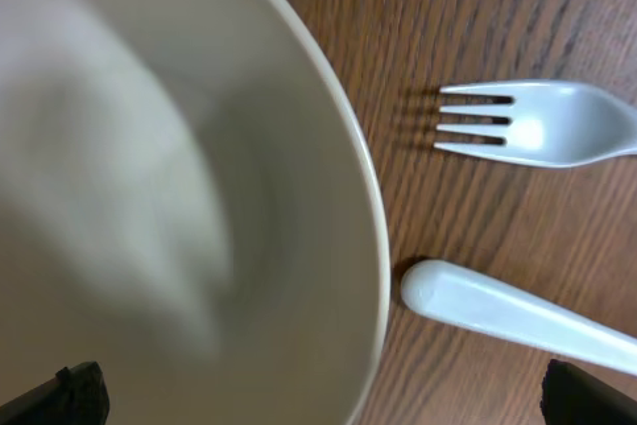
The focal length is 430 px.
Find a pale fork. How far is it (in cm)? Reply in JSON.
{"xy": [574, 127], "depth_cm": 12.7}
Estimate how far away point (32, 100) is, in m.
0.15
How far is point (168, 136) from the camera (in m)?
0.15
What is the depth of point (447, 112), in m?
0.13
